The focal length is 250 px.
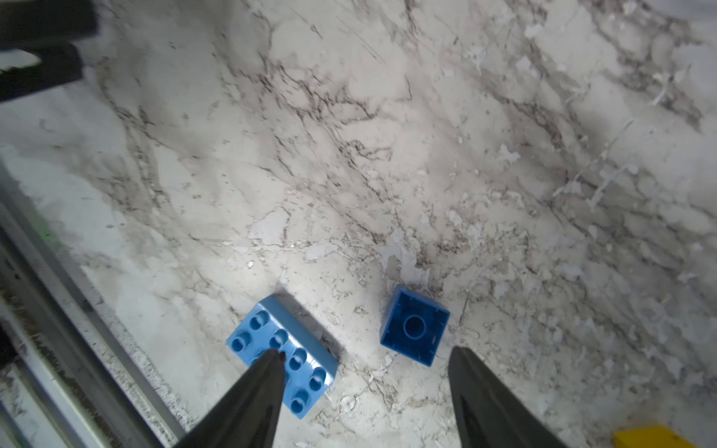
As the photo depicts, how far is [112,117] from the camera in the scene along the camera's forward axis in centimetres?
18.4

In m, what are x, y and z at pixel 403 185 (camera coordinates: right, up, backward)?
(0.029, 0.024, -0.172)

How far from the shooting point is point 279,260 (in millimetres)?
174

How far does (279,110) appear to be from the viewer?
0.585 feet

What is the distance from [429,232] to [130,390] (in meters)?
0.252

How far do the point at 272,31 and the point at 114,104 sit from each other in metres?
0.126

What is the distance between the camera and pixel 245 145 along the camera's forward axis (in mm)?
178

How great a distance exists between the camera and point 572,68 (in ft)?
0.562

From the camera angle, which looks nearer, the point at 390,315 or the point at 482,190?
the point at 390,315

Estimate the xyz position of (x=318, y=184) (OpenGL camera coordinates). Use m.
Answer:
(-0.029, 0.025, -0.175)

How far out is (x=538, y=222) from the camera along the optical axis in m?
0.168

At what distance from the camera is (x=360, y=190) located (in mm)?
173

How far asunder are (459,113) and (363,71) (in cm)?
7.2

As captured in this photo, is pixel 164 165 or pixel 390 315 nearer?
pixel 390 315

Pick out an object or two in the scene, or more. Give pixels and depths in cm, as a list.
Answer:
- square dark-blue brick (415, 326): 14.9 cm

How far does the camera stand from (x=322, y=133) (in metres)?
0.176

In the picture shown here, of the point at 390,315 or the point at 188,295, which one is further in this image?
the point at 188,295
